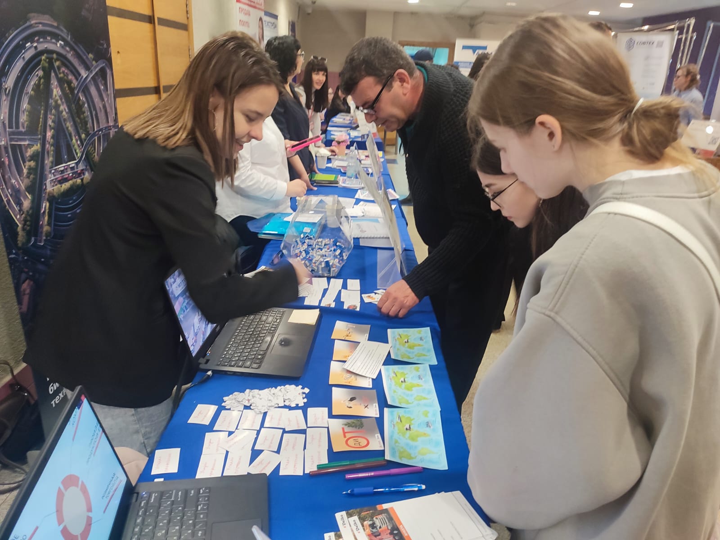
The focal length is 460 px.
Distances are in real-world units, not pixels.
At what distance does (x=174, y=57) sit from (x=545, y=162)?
3058 millimetres

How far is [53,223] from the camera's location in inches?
63.6

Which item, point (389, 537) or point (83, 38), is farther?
point (83, 38)

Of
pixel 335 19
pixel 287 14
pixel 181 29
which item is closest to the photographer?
pixel 181 29

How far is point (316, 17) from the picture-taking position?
35.2 ft

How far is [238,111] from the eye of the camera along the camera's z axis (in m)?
1.04

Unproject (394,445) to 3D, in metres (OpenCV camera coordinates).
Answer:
(0.07, 0.35, 0.92)

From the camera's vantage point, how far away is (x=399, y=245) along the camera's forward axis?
1.57m

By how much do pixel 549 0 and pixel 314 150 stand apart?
283 inches

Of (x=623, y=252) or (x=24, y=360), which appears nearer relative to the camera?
(x=623, y=252)

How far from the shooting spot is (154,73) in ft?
8.93

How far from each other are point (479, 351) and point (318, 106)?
3.80 m

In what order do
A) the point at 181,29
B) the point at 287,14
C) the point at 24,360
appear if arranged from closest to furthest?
the point at 24,360, the point at 181,29, the point at 287,14

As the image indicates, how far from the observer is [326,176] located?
312 centimetres

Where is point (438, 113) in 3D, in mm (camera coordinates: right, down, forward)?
(241, -483, 1411)

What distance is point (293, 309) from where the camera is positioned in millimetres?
1416

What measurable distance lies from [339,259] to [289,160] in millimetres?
1377

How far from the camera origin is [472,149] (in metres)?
1.31

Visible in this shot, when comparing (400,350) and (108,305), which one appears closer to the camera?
(108,305)

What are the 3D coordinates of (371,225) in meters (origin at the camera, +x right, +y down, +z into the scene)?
(0.06, -0.21, 2.18)

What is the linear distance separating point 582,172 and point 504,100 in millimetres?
142

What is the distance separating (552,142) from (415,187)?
3.82 feet

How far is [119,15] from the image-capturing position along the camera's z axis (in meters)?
2.28
